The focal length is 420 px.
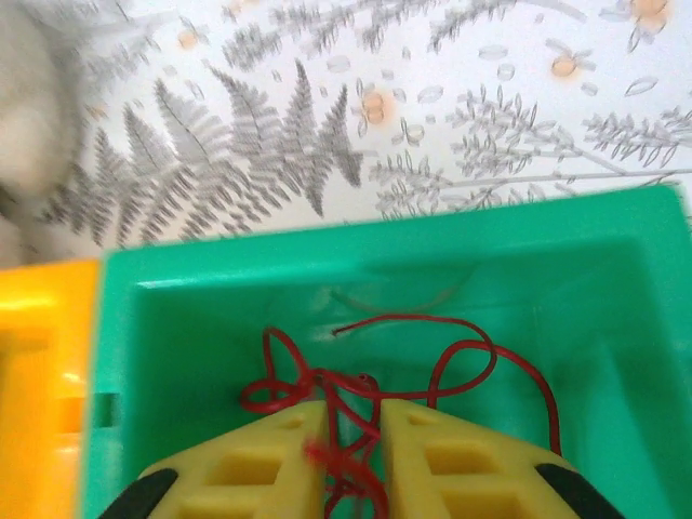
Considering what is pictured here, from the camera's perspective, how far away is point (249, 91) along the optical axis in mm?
197

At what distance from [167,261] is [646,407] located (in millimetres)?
100

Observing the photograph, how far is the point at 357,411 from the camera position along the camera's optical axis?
14.2cm

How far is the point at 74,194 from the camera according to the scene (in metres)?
0.201

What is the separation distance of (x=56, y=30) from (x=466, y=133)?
23.2 cm

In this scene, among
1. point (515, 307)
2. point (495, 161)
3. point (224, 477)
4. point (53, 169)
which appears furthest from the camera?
point (53, 169)

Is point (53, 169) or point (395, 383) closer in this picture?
point (395, 383)

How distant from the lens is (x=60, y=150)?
0.635ft

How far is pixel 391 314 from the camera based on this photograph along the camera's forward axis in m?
0.145

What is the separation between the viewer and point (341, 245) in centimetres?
8.6

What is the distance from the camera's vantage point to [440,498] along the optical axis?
0.057 metres

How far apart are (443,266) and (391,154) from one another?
3.86 inches

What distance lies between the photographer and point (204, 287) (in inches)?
3.57

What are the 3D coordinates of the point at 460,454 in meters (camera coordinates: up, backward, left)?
(-0.034, -0.072, -0.019)

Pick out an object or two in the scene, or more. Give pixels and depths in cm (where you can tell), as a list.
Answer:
- green bin [606,281]: 8.8 cm
- red cable [454,350]

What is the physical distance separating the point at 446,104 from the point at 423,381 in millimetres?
112

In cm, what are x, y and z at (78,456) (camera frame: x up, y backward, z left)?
(-4.0, -8.5, 5.5)

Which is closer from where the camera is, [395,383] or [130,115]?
[395,383]
